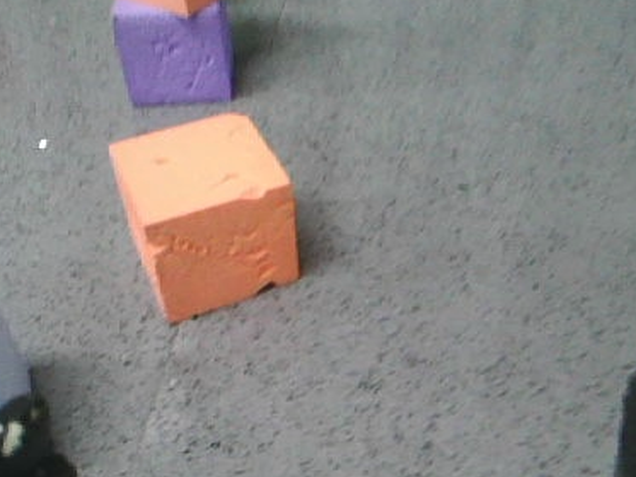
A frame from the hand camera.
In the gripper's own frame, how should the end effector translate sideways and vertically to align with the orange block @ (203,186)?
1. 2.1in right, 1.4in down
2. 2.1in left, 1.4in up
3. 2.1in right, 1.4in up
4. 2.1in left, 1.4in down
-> 4.
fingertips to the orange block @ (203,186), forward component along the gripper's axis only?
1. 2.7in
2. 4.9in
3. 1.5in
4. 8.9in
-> 4.
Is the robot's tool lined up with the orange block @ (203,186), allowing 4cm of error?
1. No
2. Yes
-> 1.
